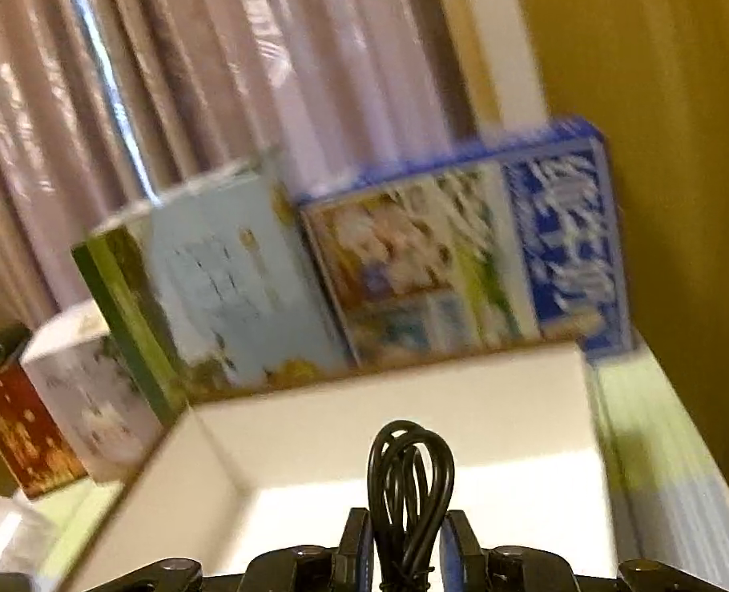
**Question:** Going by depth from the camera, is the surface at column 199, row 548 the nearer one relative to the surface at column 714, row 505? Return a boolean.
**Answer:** False

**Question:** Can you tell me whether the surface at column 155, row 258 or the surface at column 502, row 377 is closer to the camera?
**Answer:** The surface at column 502, row 377.

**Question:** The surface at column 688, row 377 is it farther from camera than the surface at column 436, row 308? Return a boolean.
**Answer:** True

